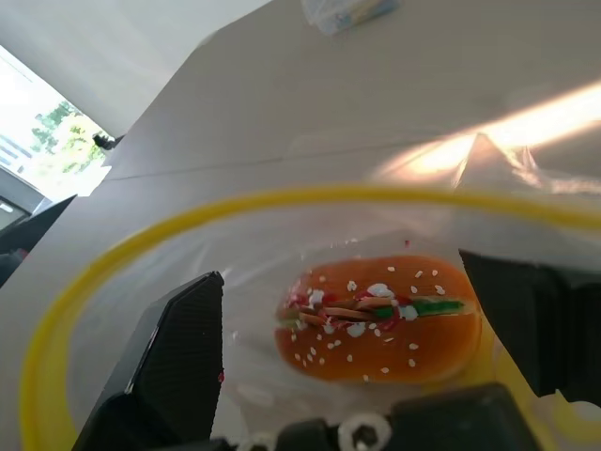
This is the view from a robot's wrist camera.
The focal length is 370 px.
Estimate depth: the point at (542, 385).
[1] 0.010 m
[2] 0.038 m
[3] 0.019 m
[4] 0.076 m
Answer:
[4] 0.076 m
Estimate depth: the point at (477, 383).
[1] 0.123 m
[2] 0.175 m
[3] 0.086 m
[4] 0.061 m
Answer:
[1] 0.123 m
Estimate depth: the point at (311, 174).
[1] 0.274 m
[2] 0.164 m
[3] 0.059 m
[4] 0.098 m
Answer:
[1] 0.274 m
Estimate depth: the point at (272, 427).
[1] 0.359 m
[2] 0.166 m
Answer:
[2] 0.166 m
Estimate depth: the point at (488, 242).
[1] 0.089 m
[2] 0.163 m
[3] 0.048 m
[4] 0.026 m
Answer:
[2] 0.163 m
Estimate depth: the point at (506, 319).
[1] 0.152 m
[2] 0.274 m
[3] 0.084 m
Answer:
[3] 0.084 m
